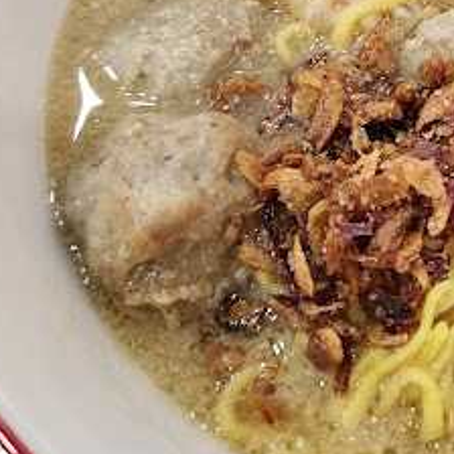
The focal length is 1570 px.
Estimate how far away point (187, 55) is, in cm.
27.3
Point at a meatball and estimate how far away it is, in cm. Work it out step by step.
Position in the image: (159, 205)
Opposite edges: (118, 296), (199, 112)
Size in pixels = √((199 − 118)² + (296 − 112)²) = 201 px
Actual size ≈ 3.2 cm
Depth = focal length × actual size ÷ size in pixels = 1570 × 3.2 ÷ 201 = 25.0 cm
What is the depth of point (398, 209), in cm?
24.8
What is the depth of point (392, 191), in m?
0.248
